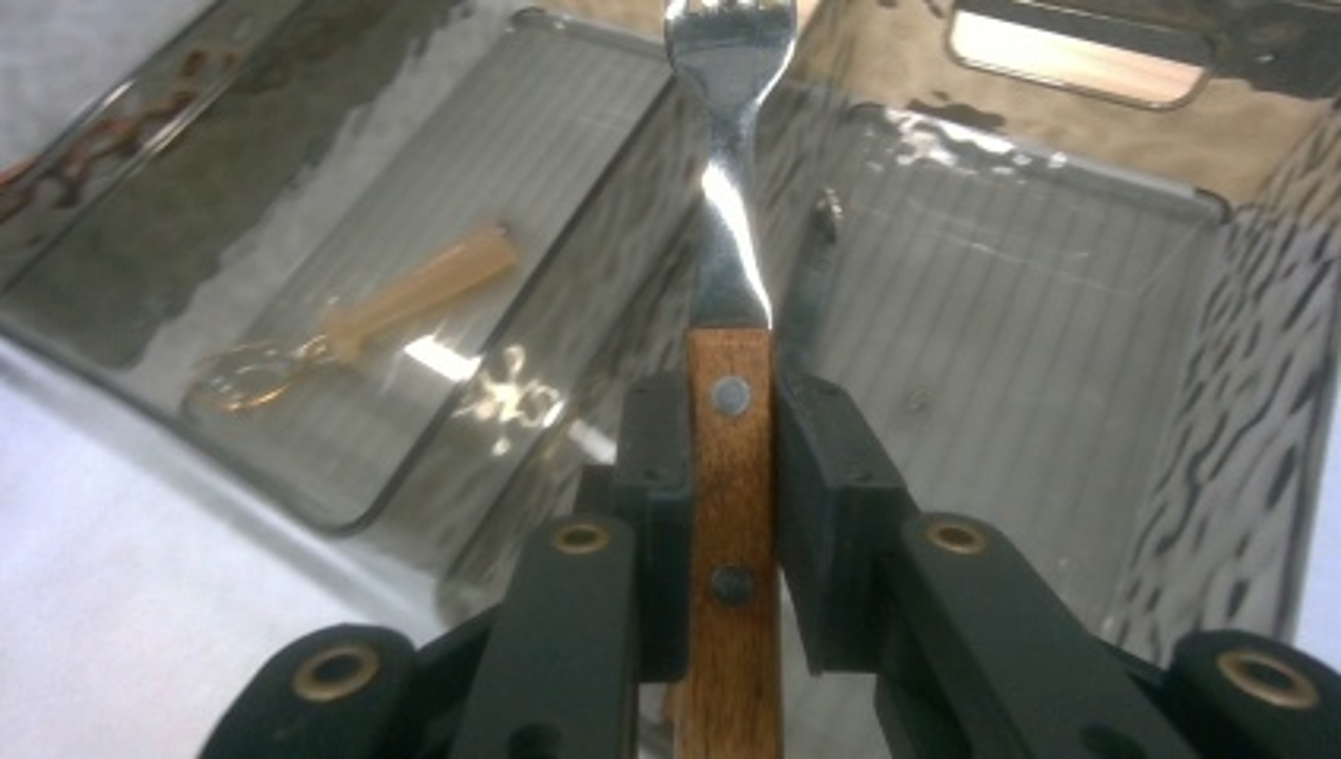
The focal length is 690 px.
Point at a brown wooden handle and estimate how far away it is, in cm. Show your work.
Position in the image: (475, 260)
Endpoints: (328, 344), (507, 237)
Span in the image = √((507 − 328)² + (344 − 237)²) = 209 px
True span ≈ 8.0 cm
Depth = focal length × true span / span in the image = 690 × 8.0 / 209 = 26.4 cm
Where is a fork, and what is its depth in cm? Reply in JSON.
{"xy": [729, 39], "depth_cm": 10.5}
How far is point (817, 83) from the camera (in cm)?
24.7
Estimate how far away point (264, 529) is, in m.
0.244
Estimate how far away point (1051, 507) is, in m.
0.216
